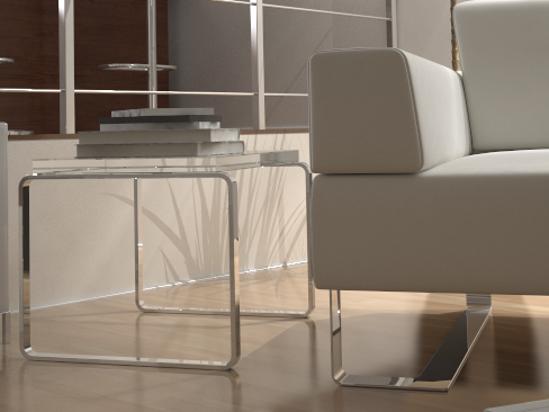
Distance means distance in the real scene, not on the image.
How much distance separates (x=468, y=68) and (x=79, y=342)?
3.39 feet

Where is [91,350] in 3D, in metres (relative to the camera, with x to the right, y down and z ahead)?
(-0.38, 0.30, 2.11)

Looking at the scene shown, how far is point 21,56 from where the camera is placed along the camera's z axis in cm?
401

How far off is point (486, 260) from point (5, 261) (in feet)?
3.68

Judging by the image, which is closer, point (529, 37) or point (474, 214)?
point (474, 214)

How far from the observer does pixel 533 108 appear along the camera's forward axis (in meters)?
2.08

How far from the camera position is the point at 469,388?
1734 millimetres

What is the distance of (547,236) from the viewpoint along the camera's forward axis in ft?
4.93

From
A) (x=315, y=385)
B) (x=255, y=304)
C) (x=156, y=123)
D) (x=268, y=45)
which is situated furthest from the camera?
(x=268, y=45)

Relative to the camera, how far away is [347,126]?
1.59 meters

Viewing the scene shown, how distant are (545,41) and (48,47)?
100 inches

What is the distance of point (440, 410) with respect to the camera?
1.61m

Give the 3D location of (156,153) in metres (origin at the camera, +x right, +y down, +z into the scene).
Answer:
(-0.24, -0.11, 2.00)

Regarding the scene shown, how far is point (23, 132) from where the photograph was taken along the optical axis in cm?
337

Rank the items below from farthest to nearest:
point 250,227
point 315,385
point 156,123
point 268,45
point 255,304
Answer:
point 268,45
point 250,227
point 255,304
point 156,123
point 315,385

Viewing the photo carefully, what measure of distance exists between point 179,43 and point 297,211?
1591mm

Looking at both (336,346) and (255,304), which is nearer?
(336,346)

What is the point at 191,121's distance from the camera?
2.01 metres

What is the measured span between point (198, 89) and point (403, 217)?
10.2 feet

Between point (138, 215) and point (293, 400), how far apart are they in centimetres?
96

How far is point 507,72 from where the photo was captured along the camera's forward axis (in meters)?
2.11

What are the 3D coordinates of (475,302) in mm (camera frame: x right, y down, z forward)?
(489, 230, 2443)

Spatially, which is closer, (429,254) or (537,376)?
(429,254)
